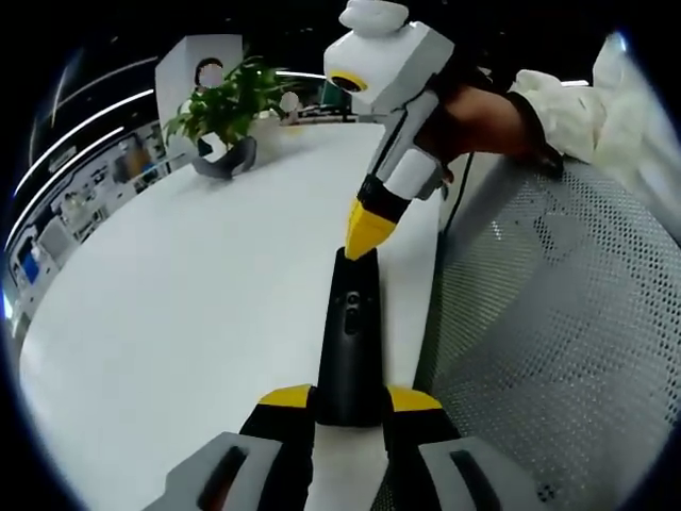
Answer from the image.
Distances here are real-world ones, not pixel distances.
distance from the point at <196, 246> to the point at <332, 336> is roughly 232 mm
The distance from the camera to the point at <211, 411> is 106 mm.
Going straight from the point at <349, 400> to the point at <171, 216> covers 453 mm.
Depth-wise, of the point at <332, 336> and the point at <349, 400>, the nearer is the point at <349, 400>.
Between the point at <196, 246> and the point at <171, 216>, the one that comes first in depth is the point at <196, 246>.
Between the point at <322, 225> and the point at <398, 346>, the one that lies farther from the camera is the point at <322, 225>.
